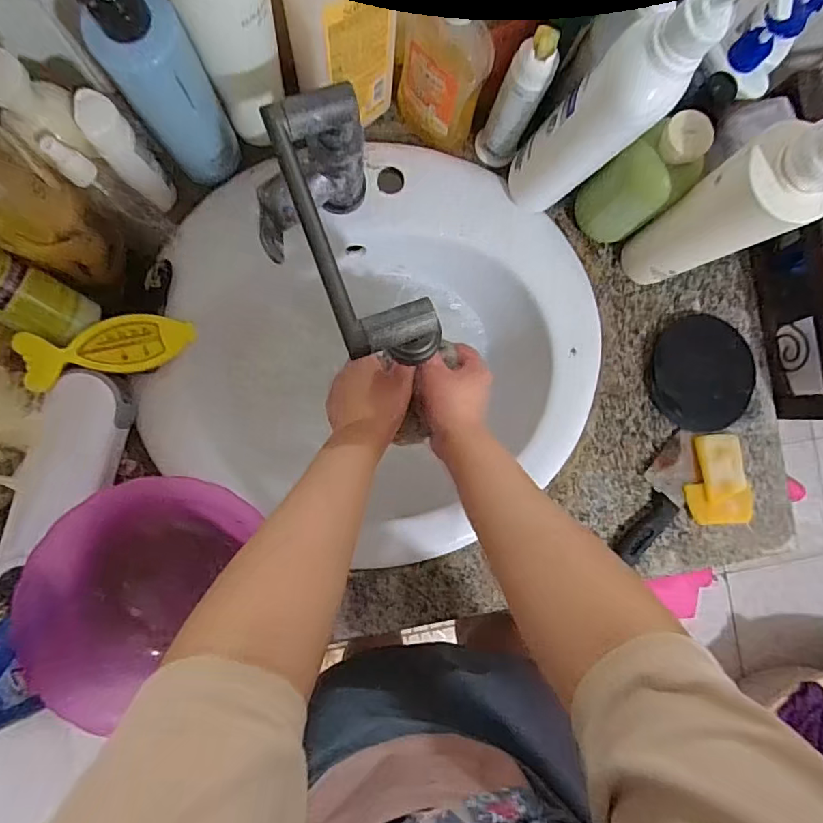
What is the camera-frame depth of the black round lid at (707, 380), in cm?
58.1
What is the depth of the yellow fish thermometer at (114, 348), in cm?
48.8
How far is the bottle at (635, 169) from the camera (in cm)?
50.6
